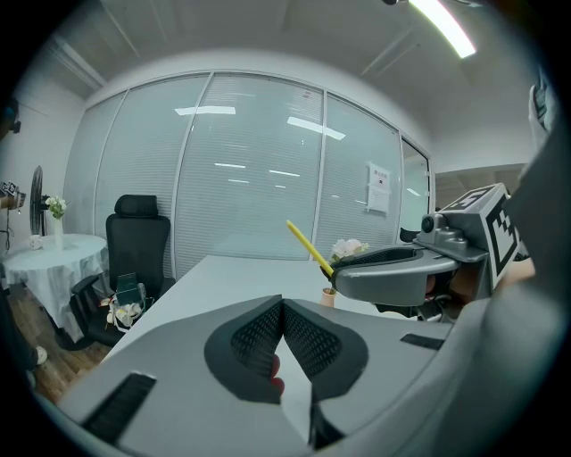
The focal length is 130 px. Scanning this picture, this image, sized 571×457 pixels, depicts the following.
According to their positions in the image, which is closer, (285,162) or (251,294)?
(251,294)

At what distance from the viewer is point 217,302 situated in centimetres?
43.0

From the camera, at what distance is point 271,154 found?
3.107 feet

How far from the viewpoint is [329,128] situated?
1.023 m

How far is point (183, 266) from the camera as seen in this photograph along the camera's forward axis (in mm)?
892

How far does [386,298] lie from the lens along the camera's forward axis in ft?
0.267

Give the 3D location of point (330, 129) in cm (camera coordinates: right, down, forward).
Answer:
(40.3, -89.1, 102.6)

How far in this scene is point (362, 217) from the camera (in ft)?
3.881

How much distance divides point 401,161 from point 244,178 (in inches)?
71.19

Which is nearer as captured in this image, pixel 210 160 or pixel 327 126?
pixel 210 160

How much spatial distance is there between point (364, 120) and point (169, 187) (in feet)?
6.395

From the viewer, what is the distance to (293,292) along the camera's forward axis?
57.9cm

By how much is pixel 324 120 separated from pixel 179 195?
53.70 inches

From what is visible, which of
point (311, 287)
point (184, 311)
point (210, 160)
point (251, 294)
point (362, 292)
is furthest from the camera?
point (210, 160)

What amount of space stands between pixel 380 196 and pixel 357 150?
525 millimetres

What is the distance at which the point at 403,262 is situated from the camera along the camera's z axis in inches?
3.31

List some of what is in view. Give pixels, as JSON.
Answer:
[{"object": "knife", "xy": [310, 248]}]

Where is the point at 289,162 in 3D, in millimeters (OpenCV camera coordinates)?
(28, -507, 980)
